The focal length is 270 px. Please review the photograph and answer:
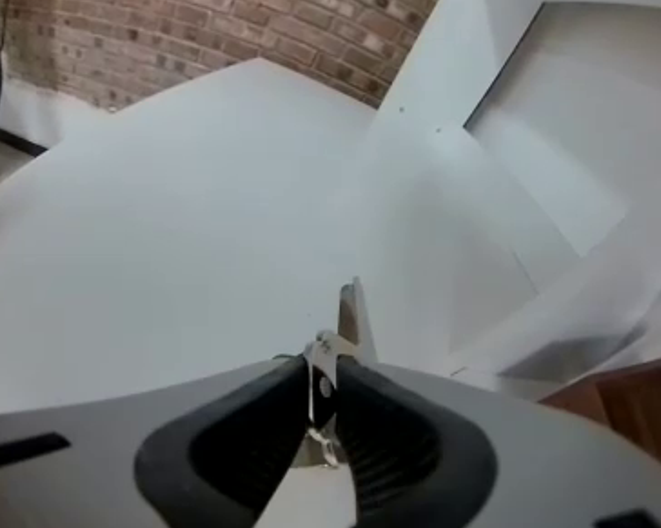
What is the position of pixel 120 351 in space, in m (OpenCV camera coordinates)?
(-0.106, 0.048, 0.119)

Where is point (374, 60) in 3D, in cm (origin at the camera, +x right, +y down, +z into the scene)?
(13.7, -59.8, 67.4)

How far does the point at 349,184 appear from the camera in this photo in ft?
1.081

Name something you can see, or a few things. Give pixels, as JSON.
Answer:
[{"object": "metal clip", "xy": [344, 316]}]

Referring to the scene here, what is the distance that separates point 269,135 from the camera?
0.326 m

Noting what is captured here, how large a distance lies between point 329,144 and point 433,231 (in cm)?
19.7

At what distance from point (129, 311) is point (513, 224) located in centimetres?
60.0

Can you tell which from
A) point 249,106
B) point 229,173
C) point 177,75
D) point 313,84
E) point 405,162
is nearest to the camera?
point 229,173

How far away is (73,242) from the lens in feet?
0.437

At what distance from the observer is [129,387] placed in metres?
0.112

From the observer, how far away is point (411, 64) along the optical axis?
1.865ft

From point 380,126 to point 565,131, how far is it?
1.316ft

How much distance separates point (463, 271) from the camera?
1.053 ft

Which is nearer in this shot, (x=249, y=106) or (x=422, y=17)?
(x=249, y=106)

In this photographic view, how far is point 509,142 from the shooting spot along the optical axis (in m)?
0.563

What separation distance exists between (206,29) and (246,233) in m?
0.843

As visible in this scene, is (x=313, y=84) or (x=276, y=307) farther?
(x=313, y=84)

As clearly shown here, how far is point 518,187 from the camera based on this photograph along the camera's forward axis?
0.515m
